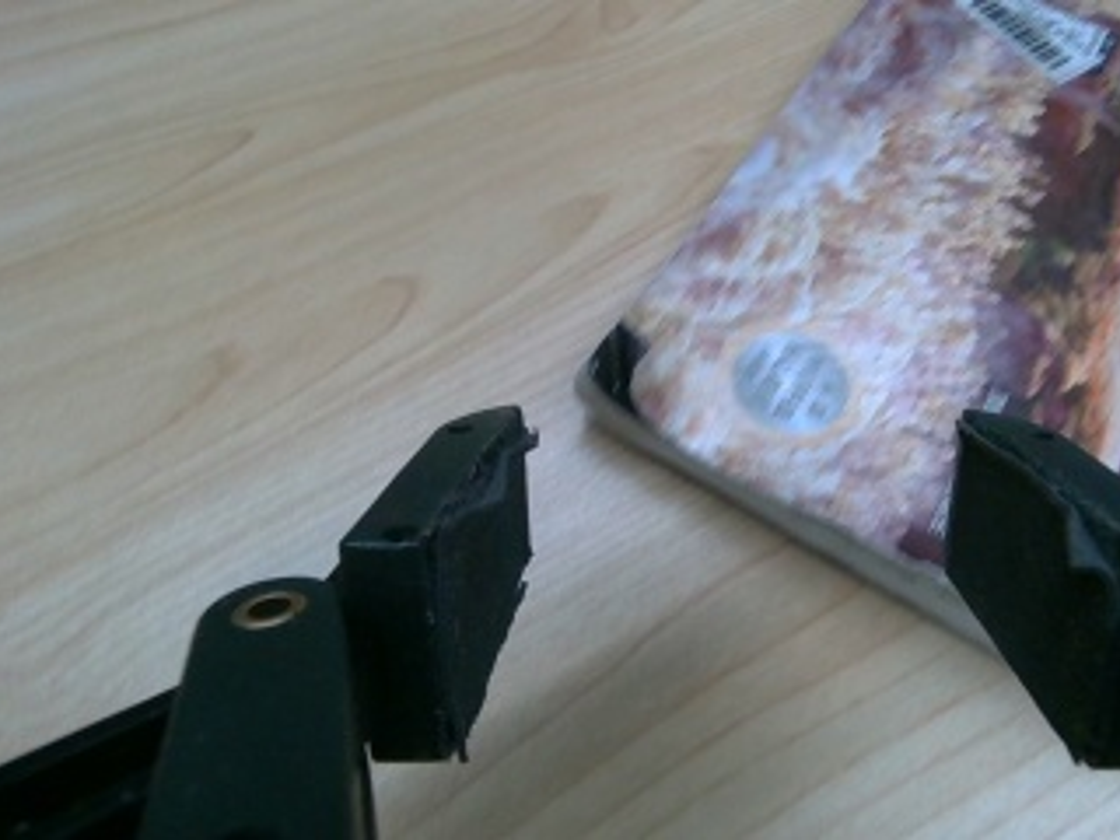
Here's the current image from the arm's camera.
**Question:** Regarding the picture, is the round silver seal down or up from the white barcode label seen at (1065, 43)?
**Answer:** Down

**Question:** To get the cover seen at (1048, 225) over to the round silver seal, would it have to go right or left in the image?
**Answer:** Left

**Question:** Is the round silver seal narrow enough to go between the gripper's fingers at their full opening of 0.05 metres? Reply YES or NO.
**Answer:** YES

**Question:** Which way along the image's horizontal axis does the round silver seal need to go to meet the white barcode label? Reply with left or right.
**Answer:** Right

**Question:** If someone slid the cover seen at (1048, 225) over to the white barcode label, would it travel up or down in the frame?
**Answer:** Up

